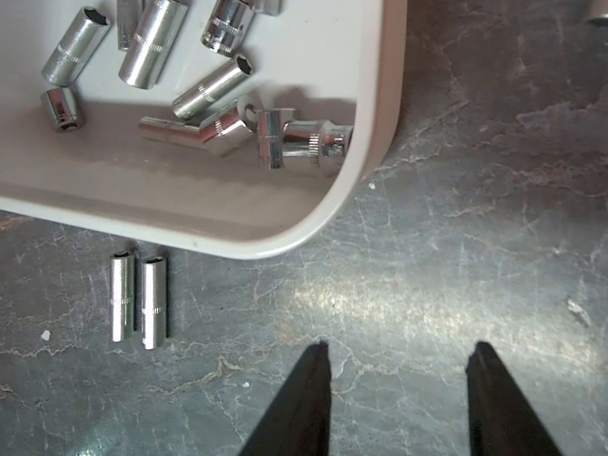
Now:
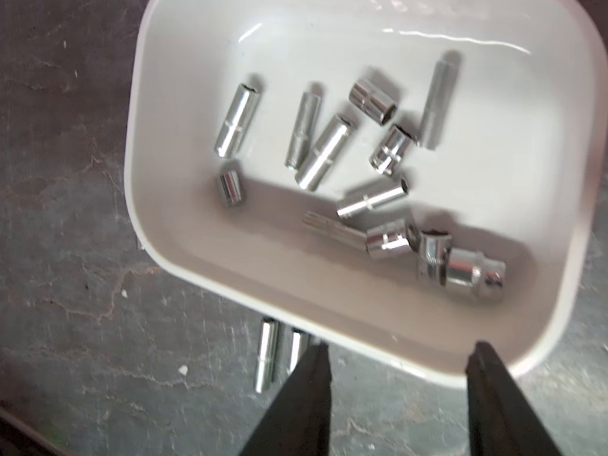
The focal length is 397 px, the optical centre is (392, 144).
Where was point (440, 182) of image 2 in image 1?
[286, 52]
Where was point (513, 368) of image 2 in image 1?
[314, 210]
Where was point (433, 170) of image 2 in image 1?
[280, 42]
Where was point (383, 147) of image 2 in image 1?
[214, 20]
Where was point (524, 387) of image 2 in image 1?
[399, 280]
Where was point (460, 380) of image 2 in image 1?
[259, 242]
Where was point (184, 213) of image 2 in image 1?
out of view
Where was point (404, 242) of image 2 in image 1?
[240, 124]
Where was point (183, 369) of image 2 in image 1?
[46, 335]
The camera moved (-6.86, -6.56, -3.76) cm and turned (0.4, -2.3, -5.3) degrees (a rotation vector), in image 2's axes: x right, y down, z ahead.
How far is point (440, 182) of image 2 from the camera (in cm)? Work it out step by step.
Same point in image 1: (286, 52)
Lens distortion: small, but non-square pixels can throw off triangulation
Estimated depth ≈ 23.4 cm
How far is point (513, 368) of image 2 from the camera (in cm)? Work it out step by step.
Same point in image 1: (314, 210)
Lens distortion: small, but non-square pixels can throw off triangulation
Estimated depth ≈ 15.8 cm
